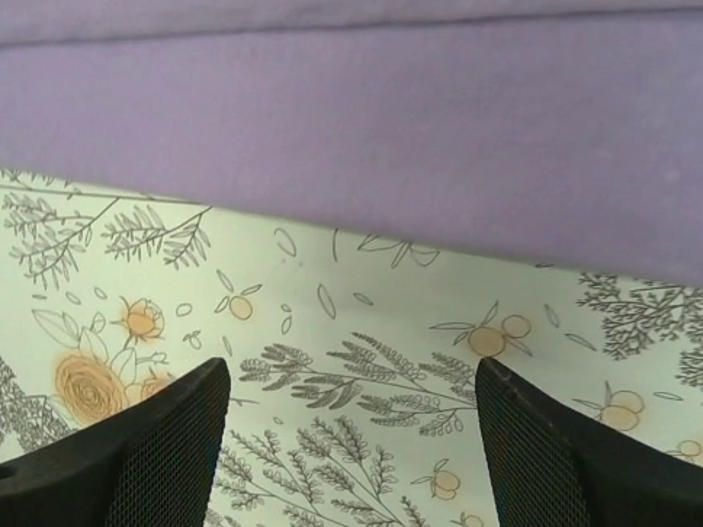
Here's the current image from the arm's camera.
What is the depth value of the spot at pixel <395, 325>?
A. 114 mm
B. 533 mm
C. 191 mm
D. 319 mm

C

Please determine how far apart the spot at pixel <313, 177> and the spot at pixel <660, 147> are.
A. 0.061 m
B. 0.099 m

B

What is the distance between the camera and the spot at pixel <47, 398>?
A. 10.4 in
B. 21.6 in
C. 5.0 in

A

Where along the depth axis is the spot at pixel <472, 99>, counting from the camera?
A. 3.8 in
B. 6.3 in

B

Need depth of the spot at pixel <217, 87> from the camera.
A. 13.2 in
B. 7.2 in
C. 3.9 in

B

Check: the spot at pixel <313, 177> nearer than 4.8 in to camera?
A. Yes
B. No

B

